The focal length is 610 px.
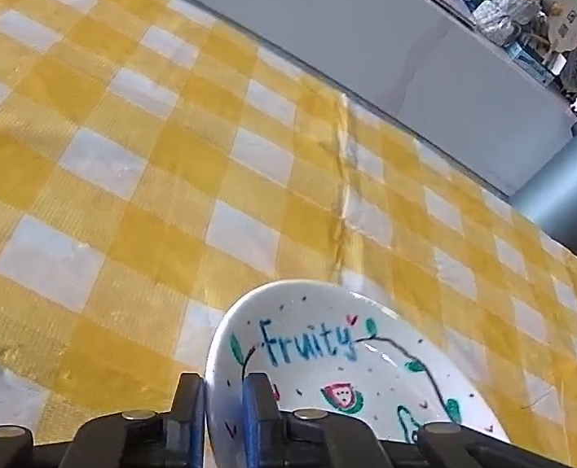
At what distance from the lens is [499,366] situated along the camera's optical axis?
30.1 cm

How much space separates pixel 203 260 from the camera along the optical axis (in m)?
0.227

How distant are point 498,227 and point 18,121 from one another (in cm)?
32.4

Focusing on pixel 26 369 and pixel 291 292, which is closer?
pixel 26 369

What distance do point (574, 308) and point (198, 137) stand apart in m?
0.303

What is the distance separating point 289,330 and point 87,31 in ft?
0.603

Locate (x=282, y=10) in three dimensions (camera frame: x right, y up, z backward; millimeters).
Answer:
(-8, 527, -1372)

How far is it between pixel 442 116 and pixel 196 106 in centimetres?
135.4

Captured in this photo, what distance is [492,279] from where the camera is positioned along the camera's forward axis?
1.171 feet

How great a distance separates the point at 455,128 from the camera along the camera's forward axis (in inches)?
61.66

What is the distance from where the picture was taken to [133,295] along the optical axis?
0.197 metres

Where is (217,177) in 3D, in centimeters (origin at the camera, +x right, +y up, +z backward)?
(-3.1, 2.5, -26.4)

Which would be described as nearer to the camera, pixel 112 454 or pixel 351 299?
pixel 112 454

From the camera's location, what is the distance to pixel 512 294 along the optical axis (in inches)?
14.20

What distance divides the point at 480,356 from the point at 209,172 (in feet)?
0.535

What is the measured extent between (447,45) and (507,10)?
0.744 feet

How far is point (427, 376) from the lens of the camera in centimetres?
23.3

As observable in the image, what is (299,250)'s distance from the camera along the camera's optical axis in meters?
0.264

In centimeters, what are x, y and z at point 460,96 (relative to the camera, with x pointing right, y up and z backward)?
(44.9, 35.4, -150.4)

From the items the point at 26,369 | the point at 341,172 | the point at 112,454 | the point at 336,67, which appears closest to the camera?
the point at 112,454

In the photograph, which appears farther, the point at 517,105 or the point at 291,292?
the point at 517,105

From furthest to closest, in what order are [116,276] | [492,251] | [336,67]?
[336,67]
[492,251]
[116,276]

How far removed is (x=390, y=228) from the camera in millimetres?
321
